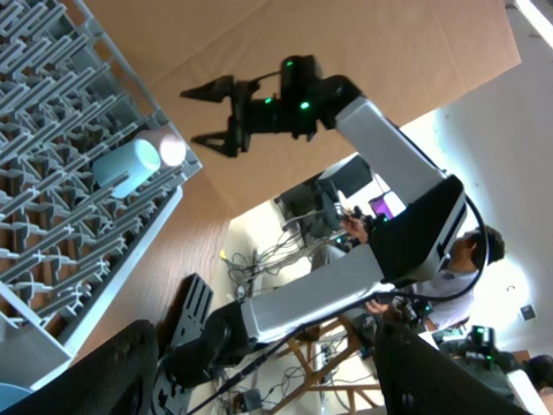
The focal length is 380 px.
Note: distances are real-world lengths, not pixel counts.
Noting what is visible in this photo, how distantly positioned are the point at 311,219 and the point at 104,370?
11.110 ft

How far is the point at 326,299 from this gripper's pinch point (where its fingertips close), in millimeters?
374

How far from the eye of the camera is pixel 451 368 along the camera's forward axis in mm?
68

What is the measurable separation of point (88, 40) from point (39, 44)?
0.127 meters

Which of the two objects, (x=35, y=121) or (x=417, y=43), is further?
(x=417, y=43)

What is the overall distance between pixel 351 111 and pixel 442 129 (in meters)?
3.315

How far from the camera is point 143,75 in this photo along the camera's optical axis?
2.866 ft

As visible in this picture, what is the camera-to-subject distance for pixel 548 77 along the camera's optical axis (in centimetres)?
319.3

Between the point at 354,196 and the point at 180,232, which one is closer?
the point at 180,232

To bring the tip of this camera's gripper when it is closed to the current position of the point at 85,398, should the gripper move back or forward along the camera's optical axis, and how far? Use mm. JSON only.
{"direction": "back", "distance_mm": 36}

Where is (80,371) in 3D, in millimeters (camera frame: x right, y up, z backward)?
(-35, -29, -65)

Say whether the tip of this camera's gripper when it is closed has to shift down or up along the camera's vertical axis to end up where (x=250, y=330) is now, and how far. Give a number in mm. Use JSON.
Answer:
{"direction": "down", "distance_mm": 127}

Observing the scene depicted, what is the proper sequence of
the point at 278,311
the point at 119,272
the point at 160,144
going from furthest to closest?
1. the point at 160,144
2. the point at 119,272
3. the point at 278,311

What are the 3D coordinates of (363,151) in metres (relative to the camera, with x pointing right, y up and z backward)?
(0.116, 0.075, -0.505)

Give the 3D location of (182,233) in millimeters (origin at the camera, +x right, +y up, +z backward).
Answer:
(-194, -53, -768)

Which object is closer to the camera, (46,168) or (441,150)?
(46,168)

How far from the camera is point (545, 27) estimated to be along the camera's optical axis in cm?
258.2

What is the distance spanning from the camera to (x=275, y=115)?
1.901 ft

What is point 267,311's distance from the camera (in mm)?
490

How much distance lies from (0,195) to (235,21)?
1.936 ft

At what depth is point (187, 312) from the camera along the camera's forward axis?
63.8 centimetres

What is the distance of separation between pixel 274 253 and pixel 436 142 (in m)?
1.817

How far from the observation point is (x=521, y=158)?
344.8 centimetres

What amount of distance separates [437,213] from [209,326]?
33.0 cm

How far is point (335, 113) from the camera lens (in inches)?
21.14

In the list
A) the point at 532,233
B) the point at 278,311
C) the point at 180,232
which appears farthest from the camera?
the point at 532,233

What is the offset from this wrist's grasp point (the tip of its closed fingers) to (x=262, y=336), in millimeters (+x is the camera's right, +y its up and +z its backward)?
(-16, -133, -389)
